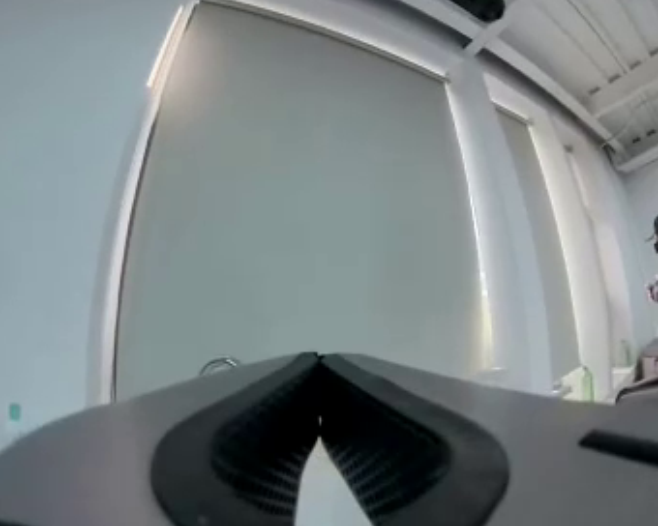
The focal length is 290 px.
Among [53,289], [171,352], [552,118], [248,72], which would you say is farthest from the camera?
[552,118]

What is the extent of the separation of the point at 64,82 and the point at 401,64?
5.602 ft

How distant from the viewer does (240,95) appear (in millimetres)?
1011

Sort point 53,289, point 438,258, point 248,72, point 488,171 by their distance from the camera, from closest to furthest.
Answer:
point 53,289, point 248,72, point 438,258, point 488,171

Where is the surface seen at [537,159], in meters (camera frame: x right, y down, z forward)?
(1.727, -0.793, 2.029)

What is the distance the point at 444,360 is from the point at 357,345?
436mm

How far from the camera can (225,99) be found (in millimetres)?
982

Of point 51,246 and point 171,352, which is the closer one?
point 51,246

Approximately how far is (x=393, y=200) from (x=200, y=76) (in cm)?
96.6

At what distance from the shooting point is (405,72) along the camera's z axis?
150.4cm

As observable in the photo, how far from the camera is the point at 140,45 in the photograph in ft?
2.284

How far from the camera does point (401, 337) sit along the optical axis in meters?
1.117

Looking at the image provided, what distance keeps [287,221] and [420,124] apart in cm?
99.1

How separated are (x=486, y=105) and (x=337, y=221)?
4.388 ft

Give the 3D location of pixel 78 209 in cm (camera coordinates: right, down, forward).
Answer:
(-61.5, -11.0, 57.2)

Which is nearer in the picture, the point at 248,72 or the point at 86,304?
the point at 86,304

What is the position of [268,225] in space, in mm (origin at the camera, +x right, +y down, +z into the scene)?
(-206, -125, 965)

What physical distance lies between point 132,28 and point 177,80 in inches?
10.30

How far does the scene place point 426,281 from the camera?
1228 mm

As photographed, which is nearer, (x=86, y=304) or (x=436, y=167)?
(x=86, y=304)

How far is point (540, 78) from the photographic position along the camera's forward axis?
175.9cm

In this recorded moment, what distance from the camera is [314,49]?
1.231 metres

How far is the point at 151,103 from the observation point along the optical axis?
0.826 metres
